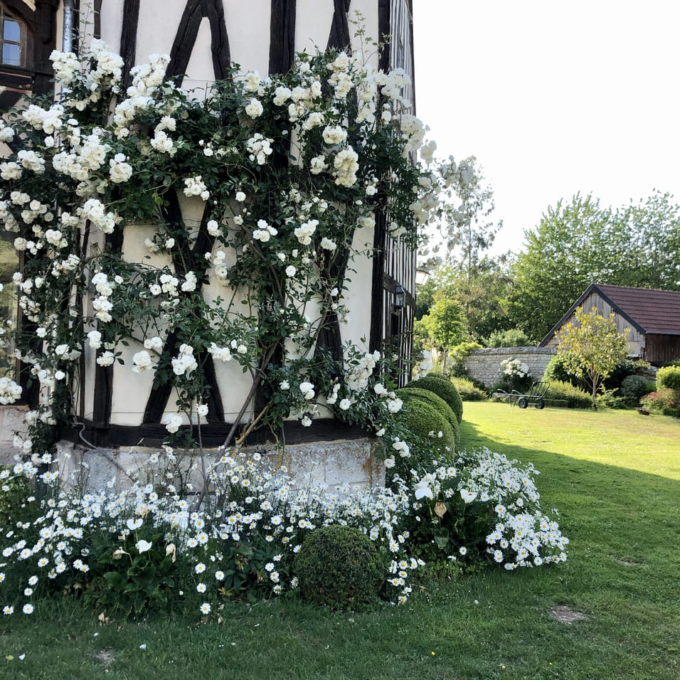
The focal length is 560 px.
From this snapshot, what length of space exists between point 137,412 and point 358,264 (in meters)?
2.11

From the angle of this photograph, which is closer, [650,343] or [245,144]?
[245,144]

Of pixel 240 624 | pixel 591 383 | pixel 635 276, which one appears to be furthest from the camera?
pixel 635 276

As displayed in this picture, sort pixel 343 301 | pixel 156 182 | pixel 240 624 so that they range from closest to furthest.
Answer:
pixel 240 624, pixel 156 182, pixel 343 301

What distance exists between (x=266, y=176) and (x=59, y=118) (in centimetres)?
138

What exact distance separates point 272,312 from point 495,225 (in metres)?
27.8

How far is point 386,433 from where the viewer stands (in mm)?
4465

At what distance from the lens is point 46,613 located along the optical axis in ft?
9.30

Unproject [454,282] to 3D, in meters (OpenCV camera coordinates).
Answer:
(6.60, -3.29, 31.92)

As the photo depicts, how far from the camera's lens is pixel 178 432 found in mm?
3877

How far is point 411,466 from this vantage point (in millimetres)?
4840

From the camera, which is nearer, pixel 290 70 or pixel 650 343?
pixel 290 70

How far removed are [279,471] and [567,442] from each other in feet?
24.7

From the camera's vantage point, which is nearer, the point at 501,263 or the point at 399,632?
the point at 399,632

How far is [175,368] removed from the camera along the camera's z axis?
3.60m

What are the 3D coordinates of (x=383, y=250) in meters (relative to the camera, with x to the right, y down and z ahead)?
(0.38, -0.78, 4.87)

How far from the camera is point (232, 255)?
410 centimetres

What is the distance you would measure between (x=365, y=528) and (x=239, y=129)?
2868 millimetres

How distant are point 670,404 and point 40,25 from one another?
1601 cm

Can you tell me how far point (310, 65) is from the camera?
12.8ft

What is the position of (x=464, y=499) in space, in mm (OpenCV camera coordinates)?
(873, 1123, 3908)

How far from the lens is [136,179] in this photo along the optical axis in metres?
3.70

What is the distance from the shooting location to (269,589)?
129 inches
